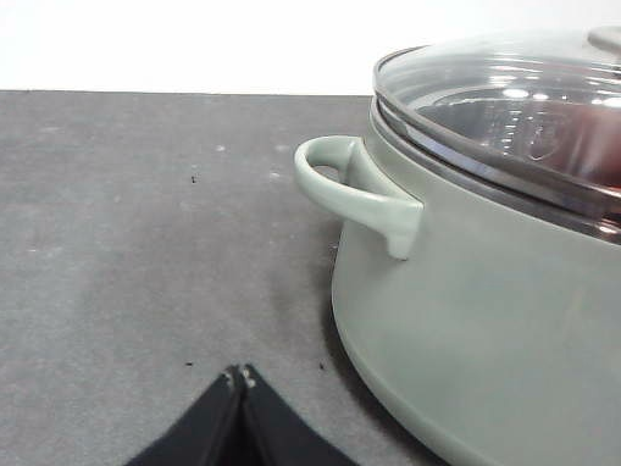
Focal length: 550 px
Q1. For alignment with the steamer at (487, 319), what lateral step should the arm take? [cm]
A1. right: 8.6

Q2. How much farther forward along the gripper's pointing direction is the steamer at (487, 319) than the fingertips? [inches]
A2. 2.3

